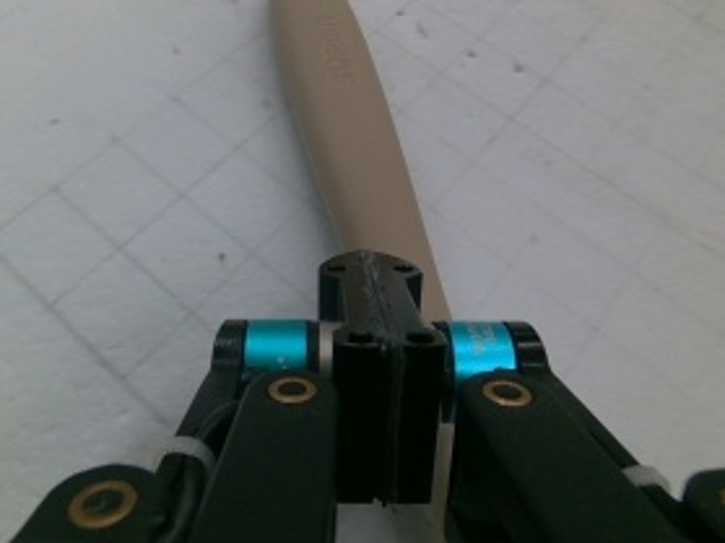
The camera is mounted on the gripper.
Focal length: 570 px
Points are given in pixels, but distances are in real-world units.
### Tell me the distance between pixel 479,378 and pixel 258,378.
~2.8 cm

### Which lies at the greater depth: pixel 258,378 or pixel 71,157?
pixel 71,157

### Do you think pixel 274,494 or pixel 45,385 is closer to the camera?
pixel 274,494

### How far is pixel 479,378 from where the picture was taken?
~7.3 cm

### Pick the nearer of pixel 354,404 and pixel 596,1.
pixel 354,404

